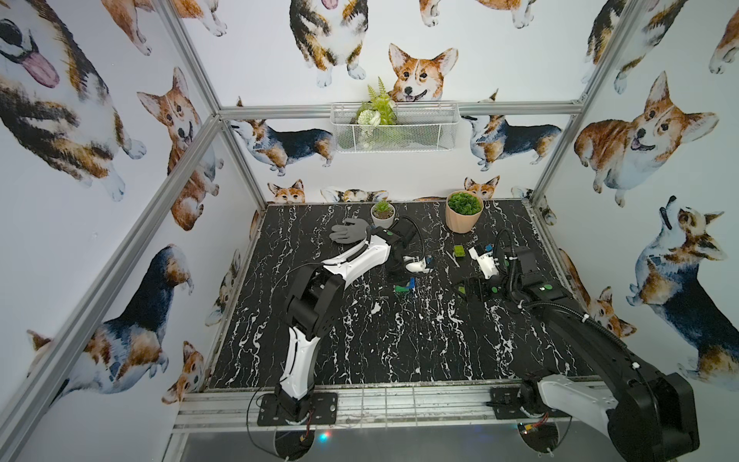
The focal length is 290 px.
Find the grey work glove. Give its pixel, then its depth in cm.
(348, 233), 109.7 cm
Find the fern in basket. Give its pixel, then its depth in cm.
(377, 118), 83.4 cm
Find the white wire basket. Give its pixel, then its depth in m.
(420, 125), 0.859 m
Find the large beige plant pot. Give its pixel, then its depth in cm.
(464, 208), 106.7 cm
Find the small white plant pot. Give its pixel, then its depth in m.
(382, 213), 1.095 m
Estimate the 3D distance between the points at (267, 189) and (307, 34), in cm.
63.7
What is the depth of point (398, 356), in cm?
84.2
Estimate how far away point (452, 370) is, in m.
0.819
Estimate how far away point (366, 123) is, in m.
0.863
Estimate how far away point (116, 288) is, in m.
0.545
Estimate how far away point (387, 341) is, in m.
0.871
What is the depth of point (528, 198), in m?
1.286
